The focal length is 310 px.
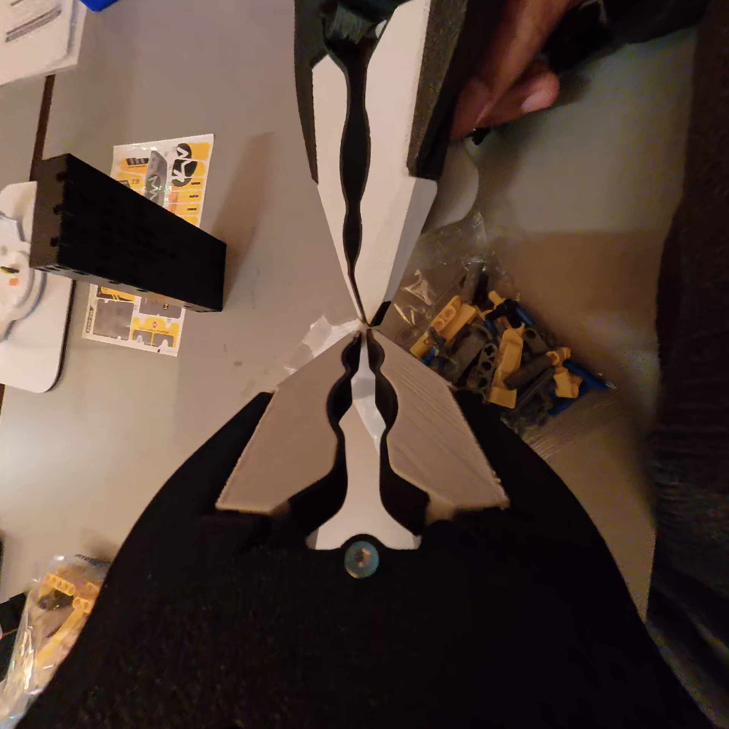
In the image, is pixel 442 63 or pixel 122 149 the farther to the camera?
pixel 122 149

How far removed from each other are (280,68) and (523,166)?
0.680 feet

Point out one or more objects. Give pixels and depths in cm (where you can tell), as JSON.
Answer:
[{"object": "grey table", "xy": [165, 414], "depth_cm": 26.0}, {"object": "black block", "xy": [130, 244], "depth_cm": 17.9}, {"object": "clear plastic bag", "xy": [465, 284]}]

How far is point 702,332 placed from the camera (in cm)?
11.3

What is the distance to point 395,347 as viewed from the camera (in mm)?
118

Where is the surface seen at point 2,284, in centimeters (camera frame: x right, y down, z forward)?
(-39.6, -8.8, 33.5)

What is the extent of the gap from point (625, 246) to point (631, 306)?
0.032 meters

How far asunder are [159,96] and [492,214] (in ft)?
1.081

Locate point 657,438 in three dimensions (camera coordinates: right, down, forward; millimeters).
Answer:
(136, 35, 142)

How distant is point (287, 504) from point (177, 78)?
1.289 feet

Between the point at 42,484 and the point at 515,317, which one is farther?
the point at 42,484

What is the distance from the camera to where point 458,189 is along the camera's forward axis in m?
0.130

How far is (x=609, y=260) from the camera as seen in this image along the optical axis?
0.531 ft

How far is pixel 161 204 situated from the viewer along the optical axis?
0.910ft

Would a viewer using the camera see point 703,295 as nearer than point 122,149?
Yes

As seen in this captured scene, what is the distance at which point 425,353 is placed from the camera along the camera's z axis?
16.6cm

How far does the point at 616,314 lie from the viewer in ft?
0.523

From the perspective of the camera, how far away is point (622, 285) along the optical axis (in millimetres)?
159
